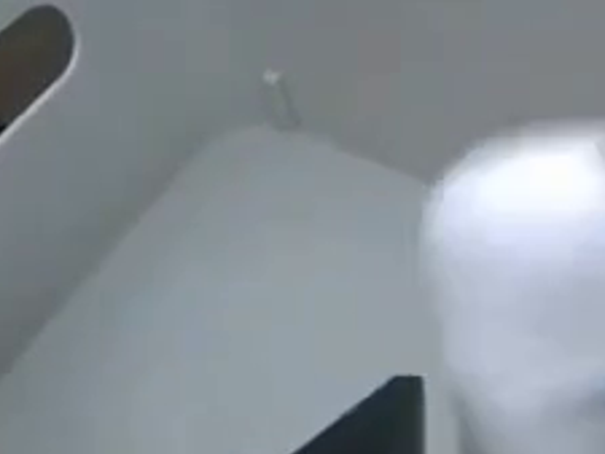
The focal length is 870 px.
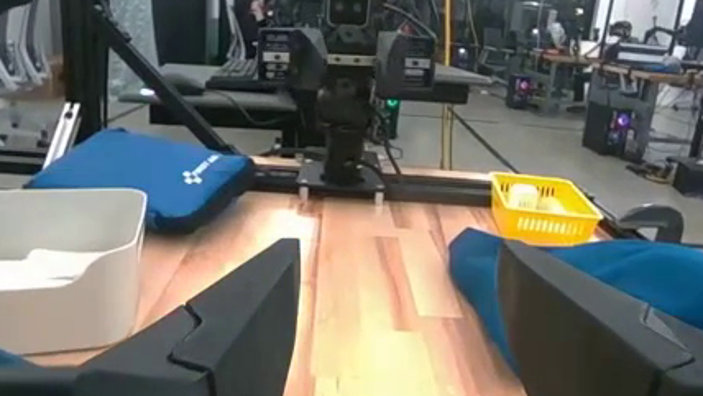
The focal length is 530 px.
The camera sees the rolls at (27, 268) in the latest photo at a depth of 16.9 in.
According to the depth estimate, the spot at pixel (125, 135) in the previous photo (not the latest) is 9.1 in from the camera.
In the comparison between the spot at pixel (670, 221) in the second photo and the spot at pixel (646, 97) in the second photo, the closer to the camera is the spot at pixel (670, 221) in the second photo.
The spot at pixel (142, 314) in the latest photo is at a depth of 17.6 in.
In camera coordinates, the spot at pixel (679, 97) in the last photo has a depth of 178.4 in.
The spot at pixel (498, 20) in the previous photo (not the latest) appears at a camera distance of 7.1 in.
